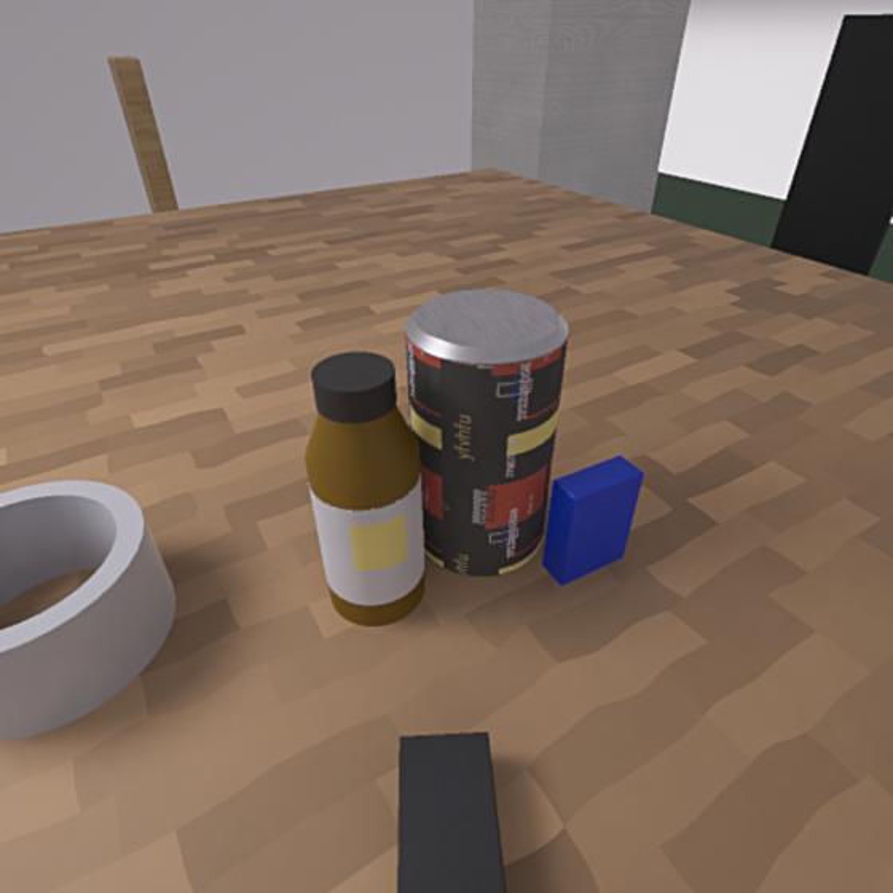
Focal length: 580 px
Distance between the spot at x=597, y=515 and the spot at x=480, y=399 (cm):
8
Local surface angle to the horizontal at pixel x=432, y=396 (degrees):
90
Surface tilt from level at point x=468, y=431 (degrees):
90
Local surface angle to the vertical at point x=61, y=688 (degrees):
0
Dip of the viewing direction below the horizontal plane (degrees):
36
